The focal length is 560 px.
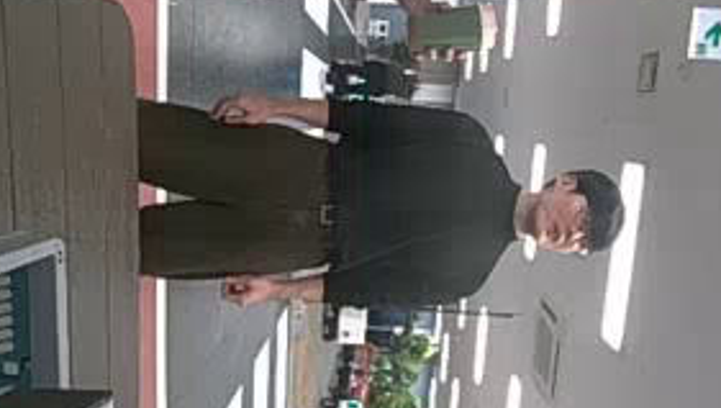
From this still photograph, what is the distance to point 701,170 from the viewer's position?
108.57 inches

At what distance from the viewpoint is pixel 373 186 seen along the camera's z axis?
1296mm

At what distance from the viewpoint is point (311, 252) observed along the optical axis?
1335 millimetres

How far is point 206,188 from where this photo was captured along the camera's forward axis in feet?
4.286

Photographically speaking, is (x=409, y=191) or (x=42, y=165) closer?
(x=42, y=165)

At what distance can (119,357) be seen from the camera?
80.2 cm

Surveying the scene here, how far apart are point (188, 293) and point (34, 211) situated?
2533 millimetres

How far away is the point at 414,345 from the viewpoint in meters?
6.312

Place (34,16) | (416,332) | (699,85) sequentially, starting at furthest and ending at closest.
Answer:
1. (416,332)
2. (699,85)
3. (34,16)

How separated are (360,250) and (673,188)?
2419 mm

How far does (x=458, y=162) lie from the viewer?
131.0cm

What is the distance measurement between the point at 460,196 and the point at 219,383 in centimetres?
291.6

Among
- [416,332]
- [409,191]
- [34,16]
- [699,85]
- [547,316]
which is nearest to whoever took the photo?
[34,16]

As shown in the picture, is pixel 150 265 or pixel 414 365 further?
pixel 414 365

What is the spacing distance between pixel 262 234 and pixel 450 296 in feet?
1.576

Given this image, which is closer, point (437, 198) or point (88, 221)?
point (88, 221)

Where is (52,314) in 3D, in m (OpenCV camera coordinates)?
(-0.194, 0.070, 0.359)

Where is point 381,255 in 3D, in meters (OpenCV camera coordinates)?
(0.051, 0.122, 1.332)

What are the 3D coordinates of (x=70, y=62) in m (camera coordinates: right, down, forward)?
(-0.327, -0.160, 0.638)

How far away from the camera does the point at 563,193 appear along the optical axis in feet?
4.285

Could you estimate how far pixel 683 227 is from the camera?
289.8cm

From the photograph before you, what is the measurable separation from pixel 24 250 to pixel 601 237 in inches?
47.96

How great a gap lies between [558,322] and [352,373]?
2.758 m
